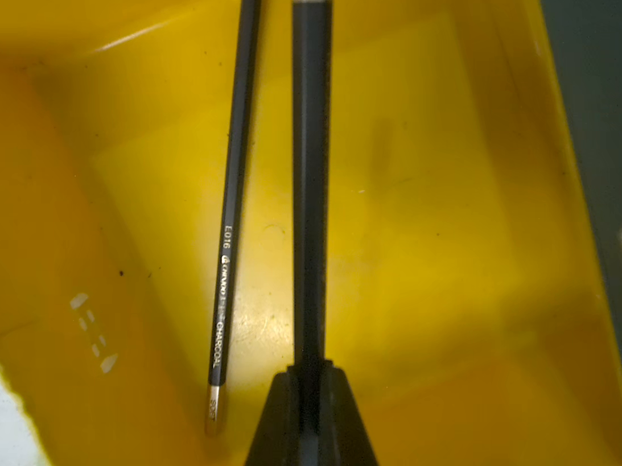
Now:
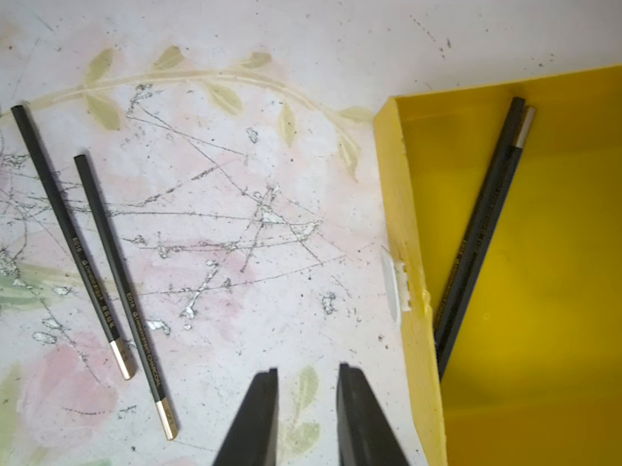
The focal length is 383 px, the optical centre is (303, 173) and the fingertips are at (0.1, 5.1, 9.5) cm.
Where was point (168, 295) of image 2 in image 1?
out of view
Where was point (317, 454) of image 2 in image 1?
out of view
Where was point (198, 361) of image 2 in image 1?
out of view
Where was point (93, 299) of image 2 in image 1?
out of view
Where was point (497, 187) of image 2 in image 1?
[243, 132]
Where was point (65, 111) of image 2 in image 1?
out of view
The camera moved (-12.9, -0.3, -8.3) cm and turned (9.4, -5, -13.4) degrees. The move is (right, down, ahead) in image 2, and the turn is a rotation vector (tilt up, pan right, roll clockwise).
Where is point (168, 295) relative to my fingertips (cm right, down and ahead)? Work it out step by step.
In image 1: out of view, so can't triangulate
Depth by eye ≈ 24.6 cm
Right of the camera ≈ -8.7 cm
Down from the camera ≈ 7.3 cm
From the fingertips = (right, down, depth) − fingertips = (-8.7, 7.3, 24.6) − (0.1, 5.1, 9.5) = (-8.8, 2.2, 15.1) cm
Between the fingers? no
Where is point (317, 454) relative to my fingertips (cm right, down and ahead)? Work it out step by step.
In image 1: out of view, so can't triangulate
Depth by eye ≈ 24.3 cm
Right of the camera ≈ 0.9 cm
Down from the camera ≈ 16.7 cm
From the fingertips = (right, down, depth) − fingertips = (0.9, 16.7, 24.3) − (0.1, 5.1, 9.5) = (0.8, 11.6, 14.8) cm
Between the fingers? no
